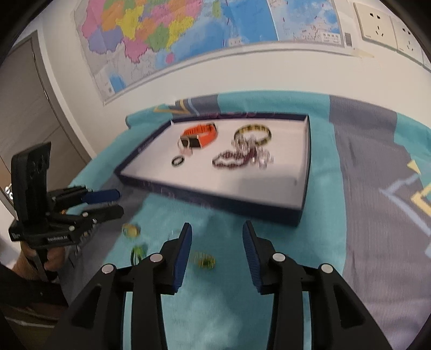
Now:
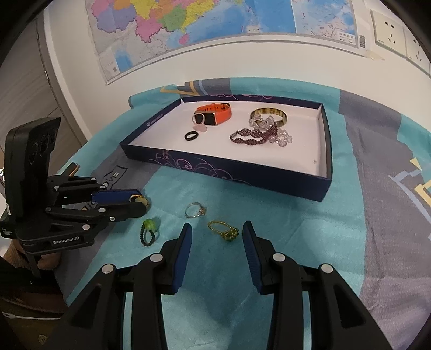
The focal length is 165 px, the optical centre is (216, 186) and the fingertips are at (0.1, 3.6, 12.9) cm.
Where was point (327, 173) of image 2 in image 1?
[302, 199]
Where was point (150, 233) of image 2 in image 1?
[138, 257]
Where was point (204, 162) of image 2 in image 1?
[184, 192]
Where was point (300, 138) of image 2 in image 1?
[283, 156]
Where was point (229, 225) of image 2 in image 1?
[208, 254]
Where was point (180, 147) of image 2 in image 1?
[165, 175]
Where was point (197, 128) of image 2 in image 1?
[183, 152]
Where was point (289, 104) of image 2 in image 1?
[274, 118]
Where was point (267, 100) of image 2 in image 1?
[251, 116]
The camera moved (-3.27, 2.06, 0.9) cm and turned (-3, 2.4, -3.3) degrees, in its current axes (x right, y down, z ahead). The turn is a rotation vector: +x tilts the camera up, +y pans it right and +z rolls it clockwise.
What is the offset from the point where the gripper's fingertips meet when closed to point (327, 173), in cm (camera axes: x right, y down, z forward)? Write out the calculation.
Same point in image 1: (302, 199)
Lens distortion: too large to triangulate
Depth ~ 13.0 cm
Right of the camera ~ 10.4 cm
Down from the camera ~ -1.2 cm
Offset = (right, down, depth) - fingertips = (10.4, -1.2, 13.0) - (0.1, 3.6, 12.9) = (10.3, -4.8, 0.1) cm
Between the fingers? no
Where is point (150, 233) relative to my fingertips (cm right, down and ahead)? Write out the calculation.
Same point in image 1: (138, 257)
Lens distortion: too large to triangulate
Depth ~ 14.2 cm
Right of the camera ~ -6.2 cm
Down from the camera ~ 4.4 cm
Offset = (right, down, depth) - fingertips = (-6.2, 4.4, 14.2) - (0.1, 3.6, 12.9) = (-6.3, 0.8, 1.3) cm
Between the fingers? no
